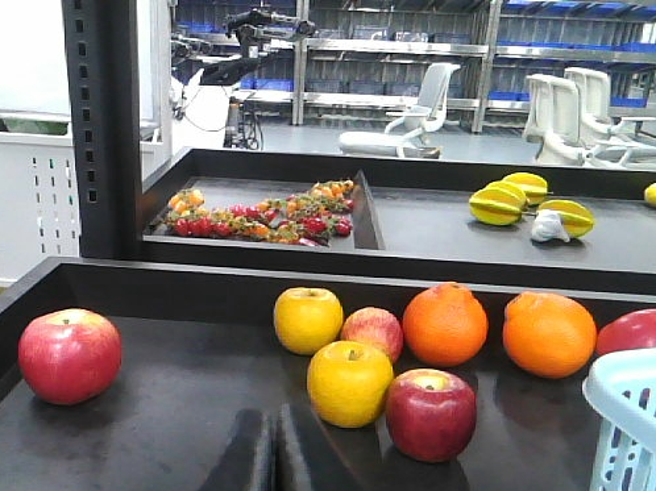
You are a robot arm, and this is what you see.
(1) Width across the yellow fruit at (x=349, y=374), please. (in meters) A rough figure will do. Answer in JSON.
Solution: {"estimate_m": 0.08}
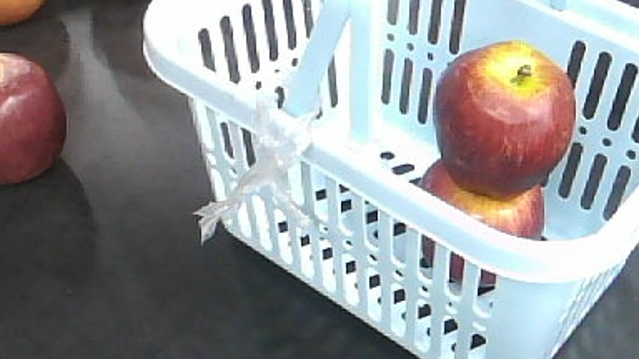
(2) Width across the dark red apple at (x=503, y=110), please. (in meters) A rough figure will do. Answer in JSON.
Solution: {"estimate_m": 0.07}
